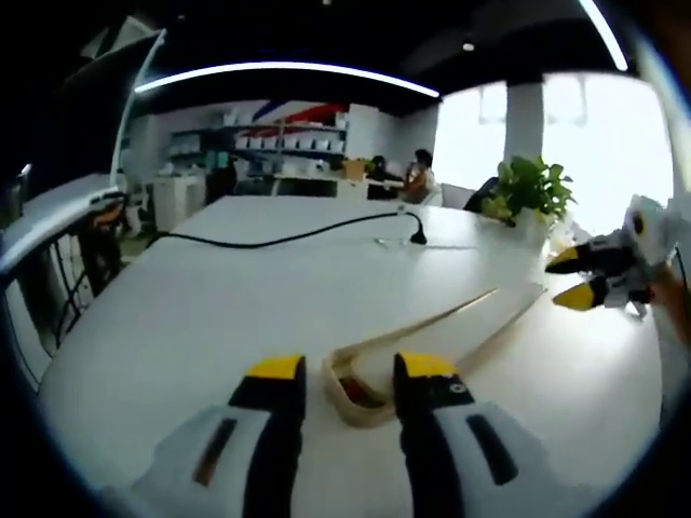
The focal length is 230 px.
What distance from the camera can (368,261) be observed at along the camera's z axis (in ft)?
1.135

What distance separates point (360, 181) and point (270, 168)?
7.731 feet

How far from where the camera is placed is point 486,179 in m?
2.601

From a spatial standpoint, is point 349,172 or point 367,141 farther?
point 367,141

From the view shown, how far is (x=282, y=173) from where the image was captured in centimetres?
271.7

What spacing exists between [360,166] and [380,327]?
2.790 metres

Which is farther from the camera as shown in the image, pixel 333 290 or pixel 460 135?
pixel 460 135

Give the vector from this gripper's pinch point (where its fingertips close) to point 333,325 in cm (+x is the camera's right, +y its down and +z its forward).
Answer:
(-1.5, 1.3, 7.4)

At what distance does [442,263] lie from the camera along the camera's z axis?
1.219ft

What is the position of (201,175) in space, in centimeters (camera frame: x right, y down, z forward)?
(-237.2, -125.5, 281.4)

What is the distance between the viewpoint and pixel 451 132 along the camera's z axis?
123.48 inches

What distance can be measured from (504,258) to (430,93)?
13.334ft

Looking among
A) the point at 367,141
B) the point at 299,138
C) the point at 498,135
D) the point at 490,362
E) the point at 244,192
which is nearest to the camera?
the point at 490,362

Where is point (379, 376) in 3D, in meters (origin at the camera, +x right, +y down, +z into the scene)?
(0.015, 0.067, 0.113)

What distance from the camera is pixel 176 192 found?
2.121 meters

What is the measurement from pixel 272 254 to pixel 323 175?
2648 mm

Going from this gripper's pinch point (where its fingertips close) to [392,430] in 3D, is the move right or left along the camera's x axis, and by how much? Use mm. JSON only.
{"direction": "right", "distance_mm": 27}

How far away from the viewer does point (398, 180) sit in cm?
313.6

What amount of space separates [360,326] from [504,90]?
3505 mm

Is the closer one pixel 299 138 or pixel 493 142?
pixel 493 142

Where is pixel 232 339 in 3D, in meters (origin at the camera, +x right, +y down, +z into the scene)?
(-0.099, 0.069, 0.159)

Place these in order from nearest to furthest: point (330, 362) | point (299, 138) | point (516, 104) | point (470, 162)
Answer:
point (330, 362) → point (516, 104) → point (470, 162) → point (299, 138)

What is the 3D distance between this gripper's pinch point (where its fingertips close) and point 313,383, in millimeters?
44

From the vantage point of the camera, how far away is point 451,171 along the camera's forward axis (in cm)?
328.2

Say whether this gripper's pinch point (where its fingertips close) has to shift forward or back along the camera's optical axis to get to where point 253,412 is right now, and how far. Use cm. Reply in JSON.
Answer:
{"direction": "back", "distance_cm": 6.6}

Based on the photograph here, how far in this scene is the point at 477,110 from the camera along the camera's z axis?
97.89 inches

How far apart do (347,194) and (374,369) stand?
2752 mm
